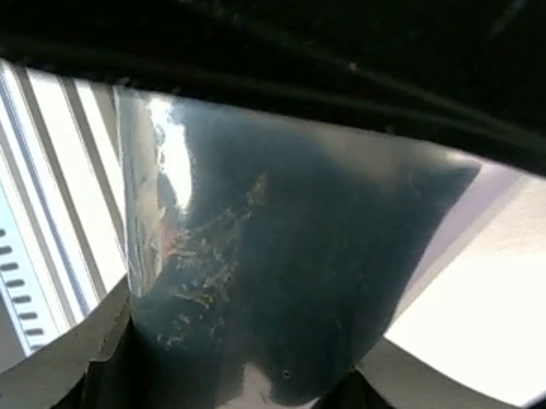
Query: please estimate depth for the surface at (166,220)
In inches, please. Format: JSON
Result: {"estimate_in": 3}
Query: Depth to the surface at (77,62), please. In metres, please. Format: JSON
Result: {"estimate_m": 0.05}
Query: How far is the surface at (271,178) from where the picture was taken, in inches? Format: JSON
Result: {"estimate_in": 3}
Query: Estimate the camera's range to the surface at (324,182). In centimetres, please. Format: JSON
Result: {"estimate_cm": 7}
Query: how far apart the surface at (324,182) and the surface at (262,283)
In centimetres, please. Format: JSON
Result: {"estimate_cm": 2}
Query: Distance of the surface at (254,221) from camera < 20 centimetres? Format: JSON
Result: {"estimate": true}
